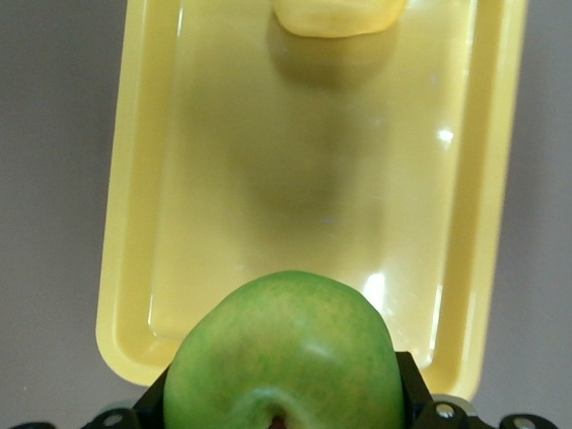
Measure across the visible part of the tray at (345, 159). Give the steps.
Actual span ≈ 26.3 cm
Edges: (111, 160), (502, 196)
Span in the image = √((502 - 111)² + (196 - 160)²) = 393 px
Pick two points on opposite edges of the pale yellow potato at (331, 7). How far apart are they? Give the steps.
Actual span ≈ 8.8 cm
Edges: (273, 7), (404, 7)
Span in the image = 404 - 273 = 131 px
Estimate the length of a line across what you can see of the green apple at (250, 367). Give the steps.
Actual span ≈ 7.0 cm
Edges: (170, 367), (397, 367)
Span in the image = 397 - 170 = 227 px
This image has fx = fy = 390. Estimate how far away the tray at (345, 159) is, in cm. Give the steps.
Depth = focal length · actual span / span in the image = 390 · 26.3 / 393 = 26.1 cm
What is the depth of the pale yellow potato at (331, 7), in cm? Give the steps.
Depth = focal length · actual span / span in the image = 390 · 8.8 / 131 = 26.2 cm
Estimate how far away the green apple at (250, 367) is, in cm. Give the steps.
Depth = focal length · actual span / span in the image = 390 · 7.0 / 227 = 12.0 cm
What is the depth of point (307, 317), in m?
0.118
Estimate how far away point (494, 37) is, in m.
0.261
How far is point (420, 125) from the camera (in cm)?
28.4
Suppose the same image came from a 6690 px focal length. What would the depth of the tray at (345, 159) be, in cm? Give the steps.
Depth = focal length · actual span / span in the image = 6690 · 26.3 / 393 = 447.7 cm
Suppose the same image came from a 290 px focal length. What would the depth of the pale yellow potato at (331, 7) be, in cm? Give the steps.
Depth = focal length · actual span / span in the image = 290 · 8.8 / 131 = 19.5 cm
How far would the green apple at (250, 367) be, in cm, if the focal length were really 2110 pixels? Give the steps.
Depth = focal length · actual span / span in the image = 2110 · 7.0 / 227 = 65.1 cm
